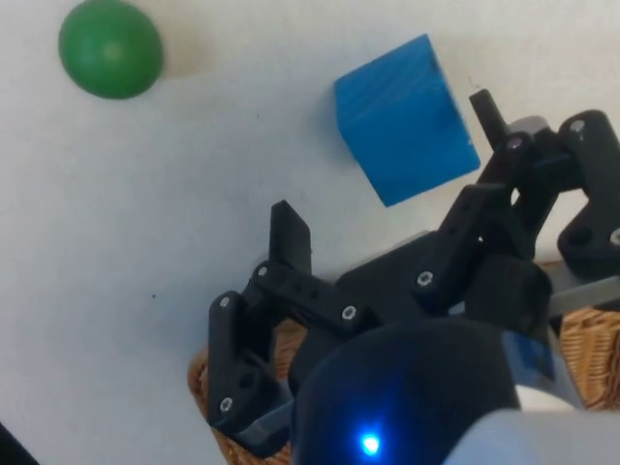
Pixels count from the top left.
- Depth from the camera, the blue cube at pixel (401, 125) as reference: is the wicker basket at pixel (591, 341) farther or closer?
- Farther.
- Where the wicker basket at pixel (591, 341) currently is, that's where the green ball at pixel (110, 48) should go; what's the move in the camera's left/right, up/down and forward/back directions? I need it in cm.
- Right by 27.0 cm; down by 14.7 cm; forward by 15.1 cm.
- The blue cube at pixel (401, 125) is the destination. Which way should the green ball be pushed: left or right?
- Right.
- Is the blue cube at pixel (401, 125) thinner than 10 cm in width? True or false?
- True.
